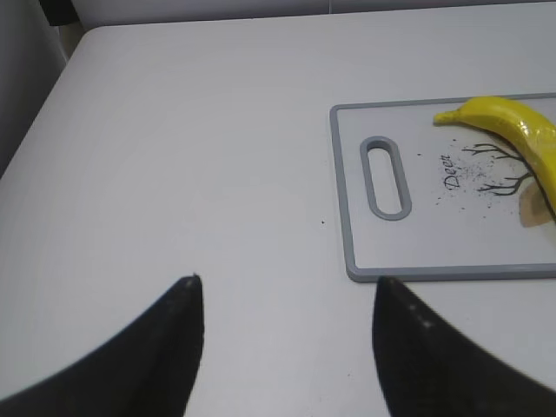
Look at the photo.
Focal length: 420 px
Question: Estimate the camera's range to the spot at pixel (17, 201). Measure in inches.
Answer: 17.8 inches

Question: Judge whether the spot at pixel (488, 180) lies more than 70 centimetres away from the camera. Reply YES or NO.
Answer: NO

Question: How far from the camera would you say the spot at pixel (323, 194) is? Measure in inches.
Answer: 16.9 inches

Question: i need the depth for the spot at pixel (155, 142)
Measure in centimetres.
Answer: 49.3 centimetres

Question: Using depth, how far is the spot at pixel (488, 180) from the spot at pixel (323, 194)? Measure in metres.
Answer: 0.160 metres

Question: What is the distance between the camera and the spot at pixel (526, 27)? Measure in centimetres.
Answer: 58.5 centimetres

